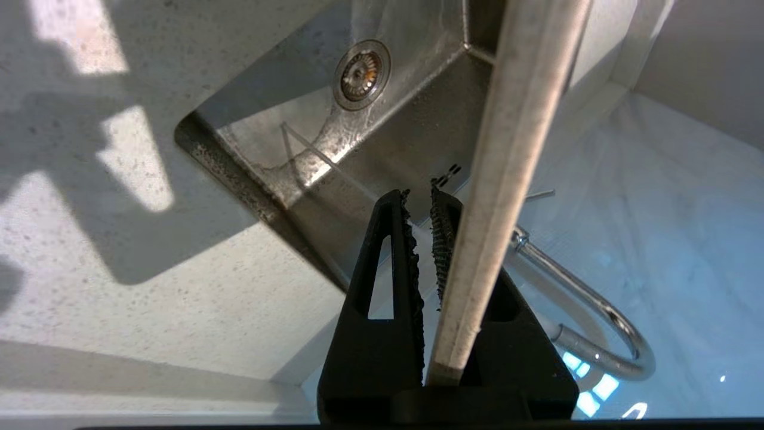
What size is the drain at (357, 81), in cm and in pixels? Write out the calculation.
Actual size ≈ 11.3 cm
Edges: (343, 107), (379, 42)
Size in pixels = √((379 − 343)² + (107 − 42)²) = 74 px
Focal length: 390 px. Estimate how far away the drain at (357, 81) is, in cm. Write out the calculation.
Distance from the camera = focal length × actual size / size in pixels = 390 × 11.3 / 74 = 59.6 cm
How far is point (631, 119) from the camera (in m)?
0.726
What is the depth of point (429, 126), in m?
0.681
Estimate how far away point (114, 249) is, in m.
0.249
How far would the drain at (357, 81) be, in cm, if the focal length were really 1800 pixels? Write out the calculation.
Distance from the camera = focal length × actual size / size in pixels = 1800 × 11.3 / 74 = 274.9 cm
